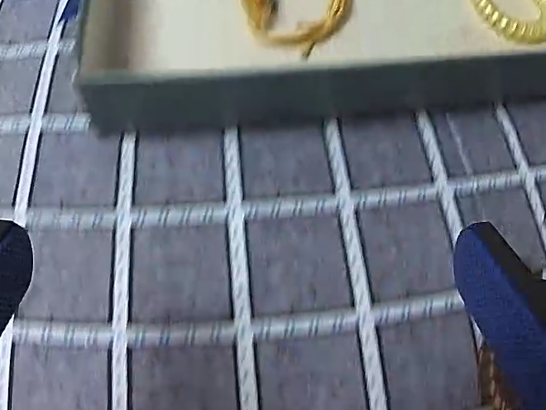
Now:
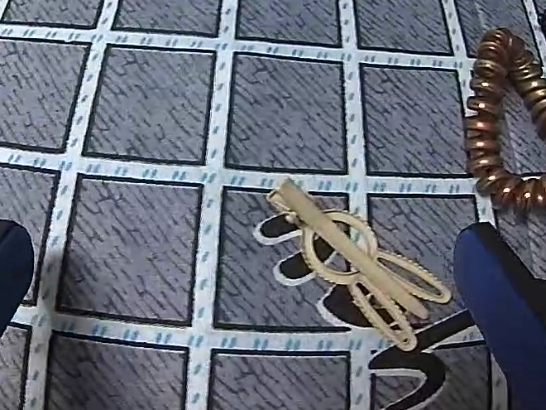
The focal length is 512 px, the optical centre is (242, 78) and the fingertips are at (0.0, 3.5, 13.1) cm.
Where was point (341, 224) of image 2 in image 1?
out of view
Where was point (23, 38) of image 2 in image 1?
[42, 345]
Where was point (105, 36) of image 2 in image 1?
[123, 336]
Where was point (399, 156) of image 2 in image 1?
[420, 407]
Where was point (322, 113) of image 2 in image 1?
[345, 383]
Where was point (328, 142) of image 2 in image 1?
out of view
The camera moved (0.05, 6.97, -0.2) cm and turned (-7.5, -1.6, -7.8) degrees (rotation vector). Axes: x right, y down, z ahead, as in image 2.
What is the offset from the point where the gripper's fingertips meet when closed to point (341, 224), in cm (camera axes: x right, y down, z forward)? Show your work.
Match in image 1: out of view, so can't triangulate
Estimated depth ≈ 13.0 cm
Right of the camera = (x − centre x) × depth / focal length = (341 − 242) × 13.0 / 512 = 2.5 cm
Down from the camera = (y − centre y) × depth / focal length = (224 − 78) × 13.0 / 512 = 3.7 cm
Offset = (right, down, depth) − fingertips = (2.5, 3.7, 13.0) − (0.0, 3.5, 13.1) = (2.5, 0.2, -0.1) cm
Between the fingers? maybe
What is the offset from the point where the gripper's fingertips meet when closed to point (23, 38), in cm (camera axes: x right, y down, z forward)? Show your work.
Match in image 1: (42, 345)
Lens distortion: too large to triangulate
Estimated depth ≈ 15.5 cm
Right of the camera ≈ -7.1 cm
Down from the camera ≈ -1.3 cm
Offset = (right, down, depth) − fingertips = (-7.1, -1.3, 15.5) − (0.0, 3.5, 13.1) = (-7.1, -4.8, 2.4) cm
Between the fingers? no
